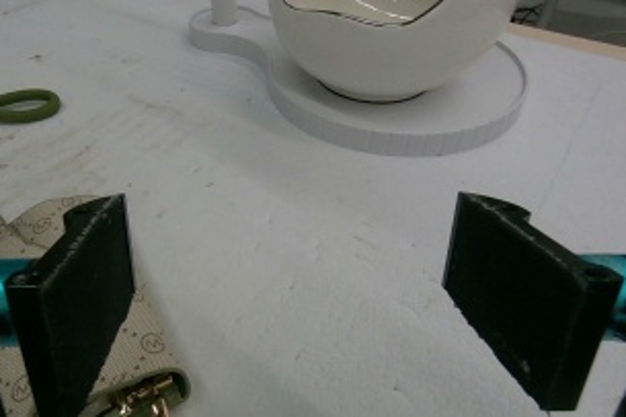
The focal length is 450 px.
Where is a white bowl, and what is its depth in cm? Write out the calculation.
Pixel: (382, 48)
Edges: (286, 51), (485, 51)
Span in the image = 485 - 286 = 199 px
Physical span ≈ 10.5 cm
Distance from the camera = focal length × physical span / span in the image = 450 × 10.5 / 199 = 23.7 cm
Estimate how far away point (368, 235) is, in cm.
21.4
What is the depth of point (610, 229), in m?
0.212
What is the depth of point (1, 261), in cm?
8.3
